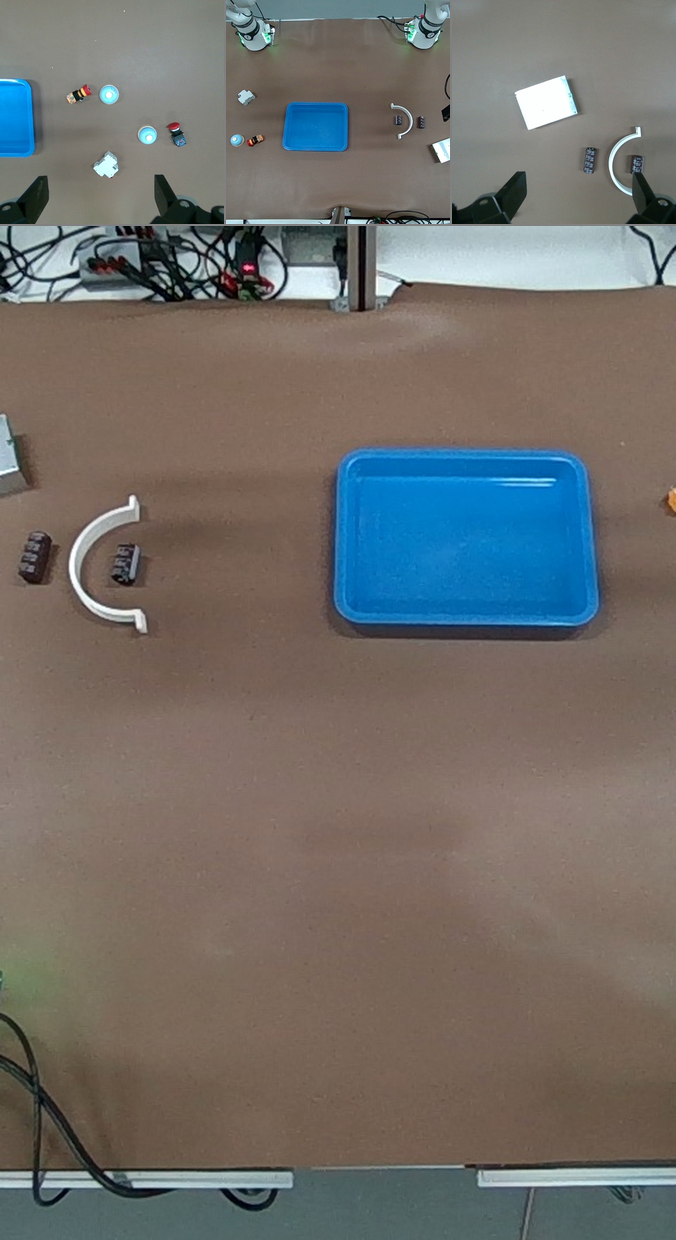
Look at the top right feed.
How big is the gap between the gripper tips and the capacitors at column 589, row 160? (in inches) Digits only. 11.8
